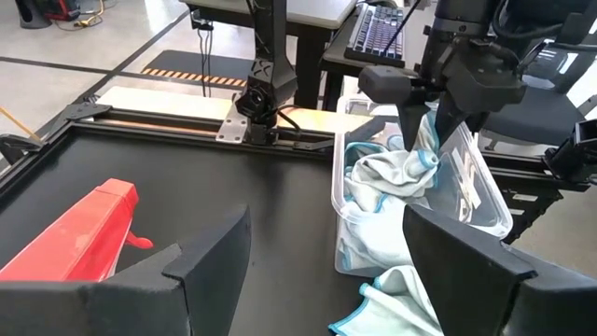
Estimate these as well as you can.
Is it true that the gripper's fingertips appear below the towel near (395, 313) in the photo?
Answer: No.
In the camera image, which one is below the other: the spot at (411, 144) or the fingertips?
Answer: In the camera image, the fingertips are below the spot at (411, 144).
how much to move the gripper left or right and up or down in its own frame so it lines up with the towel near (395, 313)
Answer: Go 3.7in right and 8.3in down.
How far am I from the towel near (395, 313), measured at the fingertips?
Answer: I'd put it at 11.2in.
